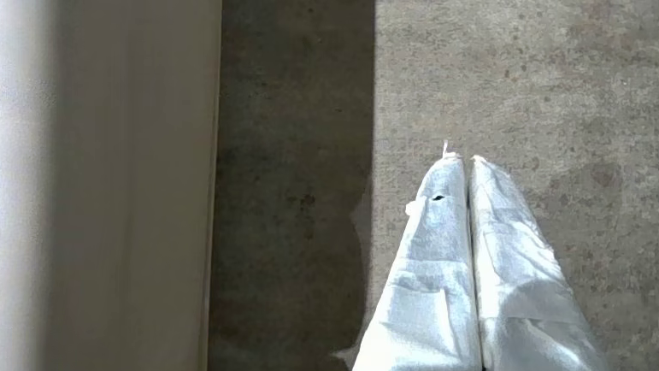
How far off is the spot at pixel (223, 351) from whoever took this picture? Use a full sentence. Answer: In camera coordinates, the spot at pixel (223, 351) has a depth of 62.3 cm.
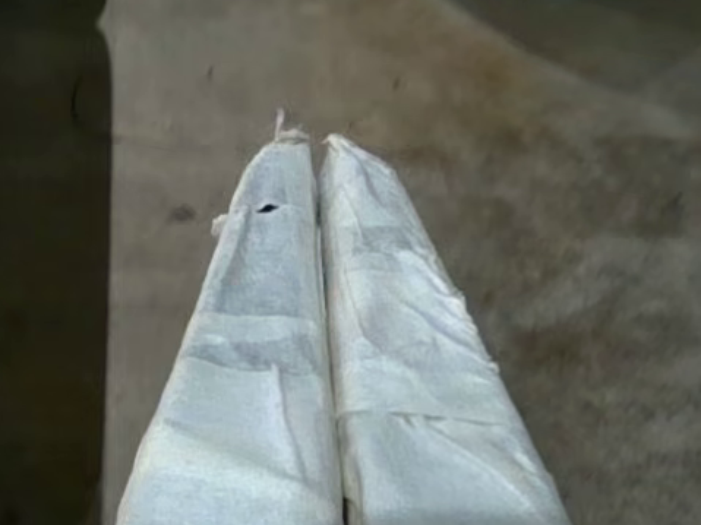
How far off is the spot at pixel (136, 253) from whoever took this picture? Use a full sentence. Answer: In camera coordinates, the spot at pixel (136, 253) has a depth of 87.7 cm.
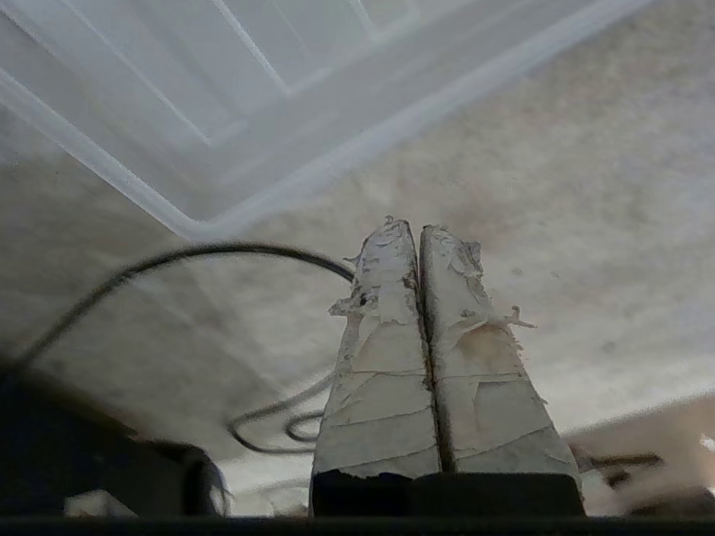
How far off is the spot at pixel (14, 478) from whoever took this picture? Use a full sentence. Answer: In camera coordinates, the spot at pixel (14, 478) has a depth of 39.4 cm.
